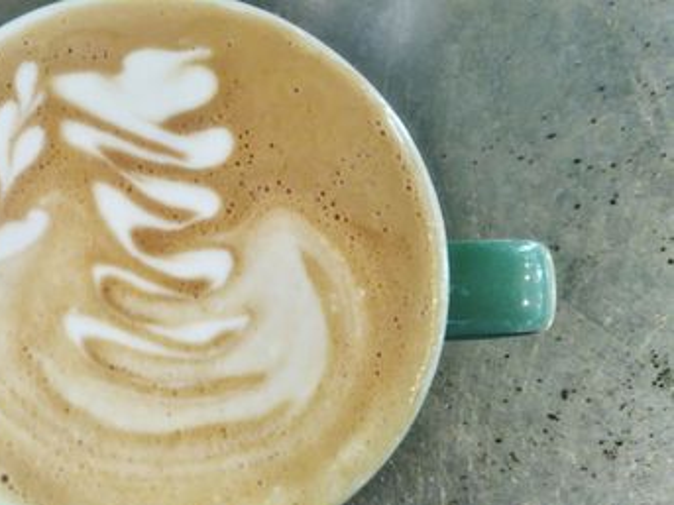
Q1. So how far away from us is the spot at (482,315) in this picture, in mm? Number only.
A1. 303

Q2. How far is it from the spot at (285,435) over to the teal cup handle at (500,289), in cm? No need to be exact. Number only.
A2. 5

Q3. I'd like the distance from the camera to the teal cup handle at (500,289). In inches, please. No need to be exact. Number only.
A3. 12

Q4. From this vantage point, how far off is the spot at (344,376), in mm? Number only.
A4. 295

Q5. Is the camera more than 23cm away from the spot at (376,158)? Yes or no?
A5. Yes

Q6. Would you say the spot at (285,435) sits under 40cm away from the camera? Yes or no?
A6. Yes

